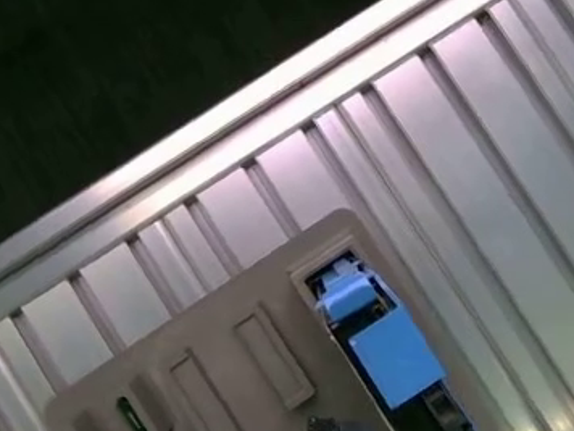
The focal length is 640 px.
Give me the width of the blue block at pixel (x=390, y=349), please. 2.1 cm
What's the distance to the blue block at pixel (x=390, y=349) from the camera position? 20.2 cm
